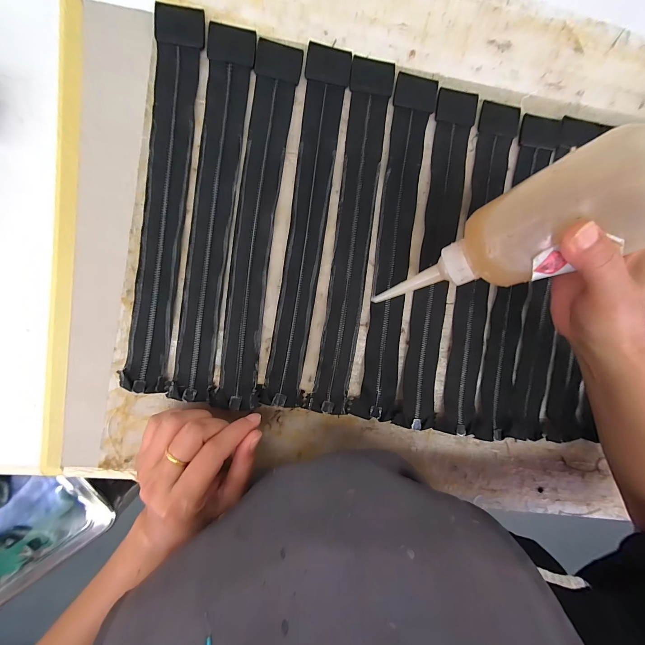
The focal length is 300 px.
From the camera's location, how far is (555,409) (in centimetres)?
29.0

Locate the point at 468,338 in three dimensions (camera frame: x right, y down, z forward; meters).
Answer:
(0.136, 0.015, 0.277)

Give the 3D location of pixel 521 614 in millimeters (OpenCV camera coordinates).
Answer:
(96, 142, 144)

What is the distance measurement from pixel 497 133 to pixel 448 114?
48 mm

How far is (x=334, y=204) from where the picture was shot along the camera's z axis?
25.5 cm

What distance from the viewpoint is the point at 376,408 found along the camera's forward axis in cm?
26.5

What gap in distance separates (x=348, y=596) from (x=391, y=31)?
15.31 inches

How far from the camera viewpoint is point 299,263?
0.256 metres

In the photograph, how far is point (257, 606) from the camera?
0.143 metres

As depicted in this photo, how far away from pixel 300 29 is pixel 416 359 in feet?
0.948

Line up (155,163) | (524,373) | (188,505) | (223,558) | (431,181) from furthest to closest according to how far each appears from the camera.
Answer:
(524,373), (431,181), (155,163), (188,505), (223,558)

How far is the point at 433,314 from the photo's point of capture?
27.2cm

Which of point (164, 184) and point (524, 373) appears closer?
point (164, 184)

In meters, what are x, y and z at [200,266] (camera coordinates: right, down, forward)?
(-0.102, -0.047, 0.247)

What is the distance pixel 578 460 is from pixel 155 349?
41.7cm

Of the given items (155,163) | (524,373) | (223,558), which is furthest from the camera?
(524,373)

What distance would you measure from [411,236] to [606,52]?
243 mm

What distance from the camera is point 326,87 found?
0.792 ft

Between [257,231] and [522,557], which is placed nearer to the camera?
[522,557]

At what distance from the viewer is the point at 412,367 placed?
0.272 meters

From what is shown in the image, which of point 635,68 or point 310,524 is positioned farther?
point 635,68

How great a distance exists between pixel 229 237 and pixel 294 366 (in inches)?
4.85

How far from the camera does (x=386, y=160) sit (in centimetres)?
25.3
